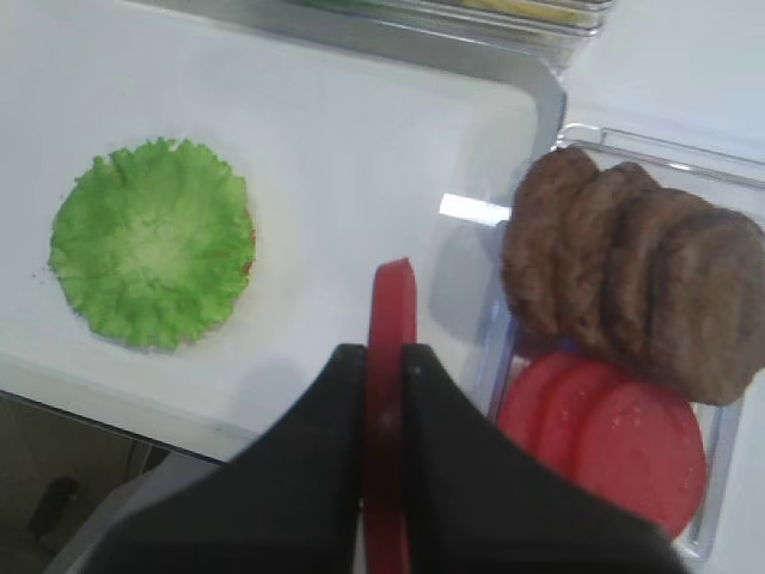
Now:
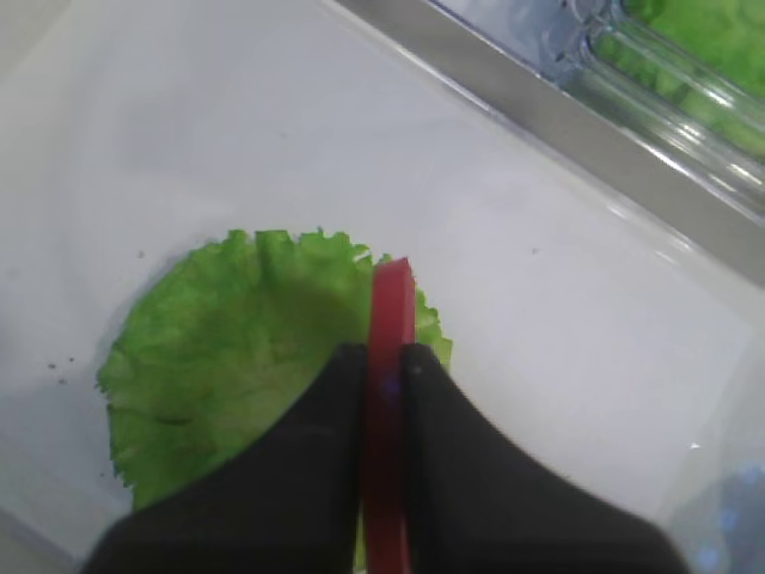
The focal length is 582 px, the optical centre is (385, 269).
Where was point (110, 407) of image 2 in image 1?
[59, 278]
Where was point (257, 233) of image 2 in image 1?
[110, 155]
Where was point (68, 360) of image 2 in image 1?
[42, 270]
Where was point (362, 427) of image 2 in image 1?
on the gripper
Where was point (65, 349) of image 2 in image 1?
[38, 264]
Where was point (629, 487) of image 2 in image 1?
[405, 236]
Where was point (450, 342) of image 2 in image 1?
[244, 179]
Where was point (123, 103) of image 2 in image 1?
[25, 113]
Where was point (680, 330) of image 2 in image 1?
[417, 124]
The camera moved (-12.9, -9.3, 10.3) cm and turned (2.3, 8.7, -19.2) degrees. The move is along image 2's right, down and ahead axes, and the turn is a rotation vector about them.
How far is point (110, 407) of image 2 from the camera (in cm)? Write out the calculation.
Match in image 1: (59, 278)
Lens distortion: small
Without the rotation = (59, 278) rotated by (-2.3, -8.7, 19.2) degrees = (-53, 169)
Parallax in y = 169 - 407 = -238 px
Pixels from centre = 169 - 269 = -100 px
Depth = (focal length × move down - pixels from centre × move ahead) / parallax = (582 × (-9.3) - (-100) × 10.3) / (-238) = (-5412.6 - (-1030)) / (-238) = -4382.6 / (-238) = 18.4 cm
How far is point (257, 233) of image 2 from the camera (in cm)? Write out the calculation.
Match in image 1: (110, 155)
Lens distortion: small
Without the rotation = (110, 155) rotated by (-2.3, -8.7, 19.2) degrees = (53, 65)
Parallax in x = 53 - 257 = -204 px
Pixels from centre = 53 - 385 = -332 px
Depth = (focal length × move right - pixels from centre × move ahead) / parallax = (582 × (-12.9) - (-332) × 10.3) / (-204) = (-7507.8 - (-3419.6)) / (-204) = -4088.2 / (-204) = 20.0 cm
